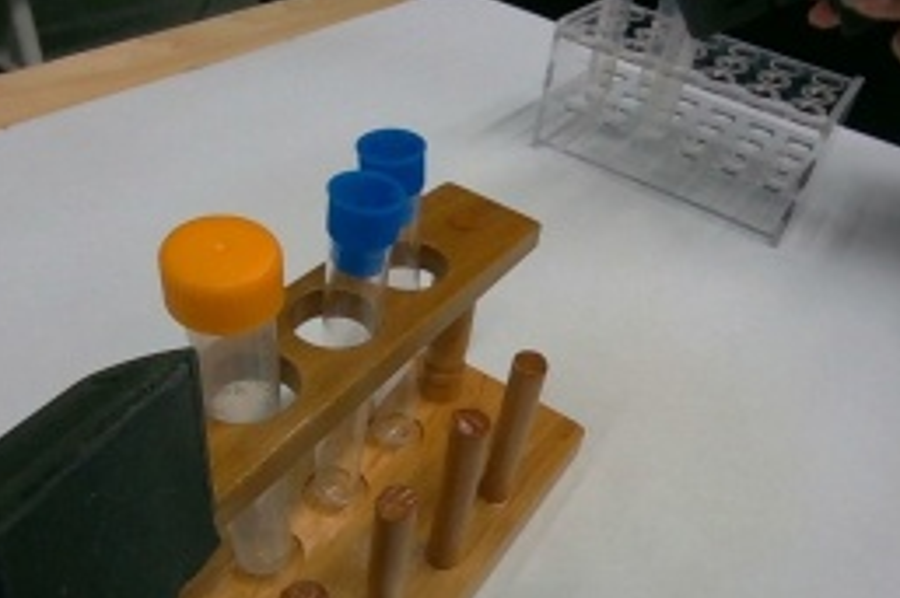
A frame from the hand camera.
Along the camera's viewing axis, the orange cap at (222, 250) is 13.1 centimetres out.
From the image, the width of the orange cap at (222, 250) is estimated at 1.9 centimetres.
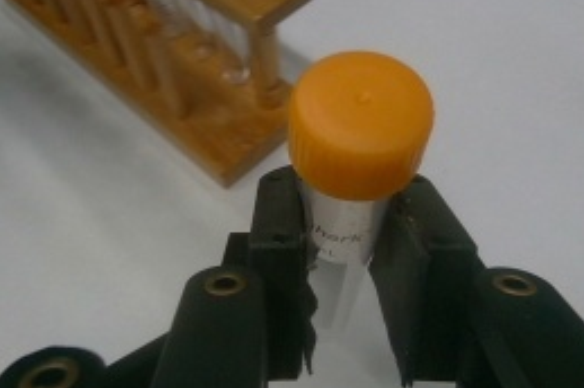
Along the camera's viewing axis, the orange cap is 5.6 centimetres out.
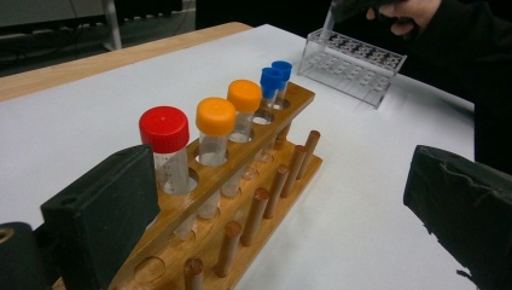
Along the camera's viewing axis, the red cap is 11.8 centimetres out.
